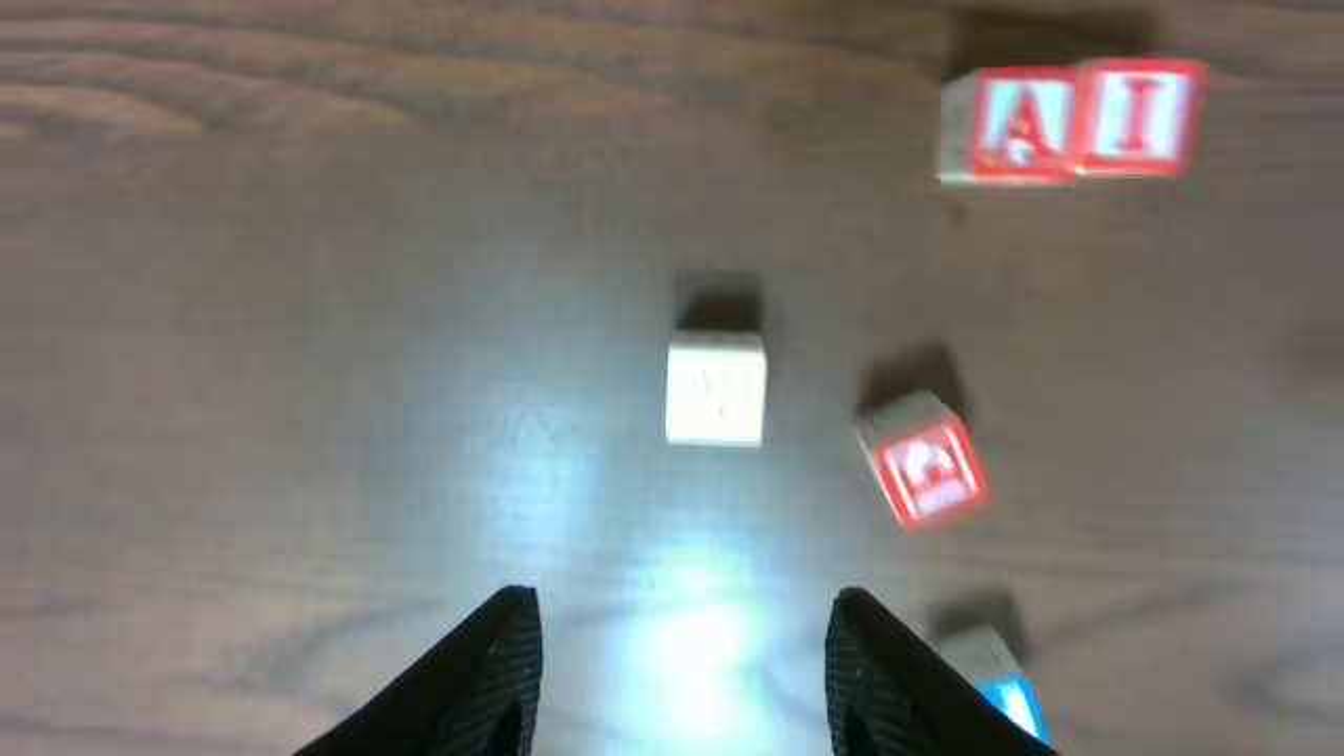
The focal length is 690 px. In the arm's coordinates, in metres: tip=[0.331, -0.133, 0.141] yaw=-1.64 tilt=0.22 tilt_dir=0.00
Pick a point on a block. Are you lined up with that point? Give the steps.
Block: pixel (717, 360)
Going straight down, the gripper lands at: (680, 393)
Offset right in the image ≈ 0.011 m
Offset up in the image ≈ 0.011 m
Image right, in the arm's axes = (cos(yaw), sin(yaw)) = (cos(-1.64), sin(-1.64)) = (-0.069, -0.998)
Image up, in the arm's axes = (-sin(yaw), cos(yaw)) = (0.998, -0.069)
Move = offset right × image right + offset up × image up = 0.011 × (-0.069, -0.998) + 0.011 × (0.998, -0.069) = (0.010, -0.012) m
Goal = tip + move = (0.331, -0.133) + (0.010, -0.012) = (0.341, -0.145) m
Length of the move = √(0.010² + (-0.012)²) = 0.016 m
Lined up (within 0.02 m)? 0.016 < 0.02, so yes
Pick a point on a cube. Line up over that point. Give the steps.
Cube: pixel (1141, 95)
Going straight down, the gripper lands at: (680, 393)
Offset right in the image ≈ 0.127 m
Offset up in the image ≈ 0.089 m
Image right, in the arm's axes = (cos(yaw), sin(yaw)) = (cos(-1.64), sin(-1.64)) = (-0.069, -0.998)
Image up, in the arm's axes = (-sin(yaw), cos(yaw)) = (0.998, -0.069)
Move = offset right × image right + offset up × image up = 0.127 × (-0.069, -0.998) + 0.089 × (0.998, -0.069) = (0.080, -0.133) m
Goal = tip + move = (0.331, -0.133) + (0.080, -0.133) = (0.411, -0.266) m
Length of the move = √(0.080² + (-0.133)²) = 0.155 m
Lined up to begin with (within 0.02 m)? 0.155 ≥ 0.02, so no
